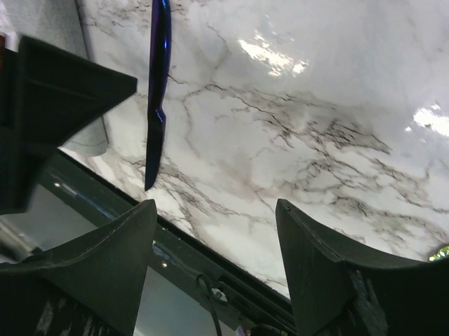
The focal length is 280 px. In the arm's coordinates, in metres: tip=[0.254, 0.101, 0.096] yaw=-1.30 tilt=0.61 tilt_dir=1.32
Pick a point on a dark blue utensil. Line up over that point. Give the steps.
Dark blue utensil: at (161, 17)
Going straight down, the gripper lands at: (274, 143)
Gap right in the picture: about -0.094 m
Gap up in the picture: about 0.081 m
Picture right, in the arm's axes = (cos(yaw), sin(yaw)) = (cos(-1.30), sin(-1.30)) = (0.267, -0.964)
Picture up, in the arm's axes = (-sin(yaw), cos(yaw)) = (0.964, 0.267)
Move = gap right * picture right + gap up * picture up = -0.094 * (0.267, -0.964) + 0.081 * (0.964, 0.267) = (0.053, 0.112) m
Target = tip + move = (0.254, 0.101) + (0.053, 0.112) = (0.307, 0.213) m
Length of the move = sqrt(0.053^2 + 0.112^2) = 0.124 m
Lined up to begin with (within 0.02 m)? 0.124 >= 0.02, so no
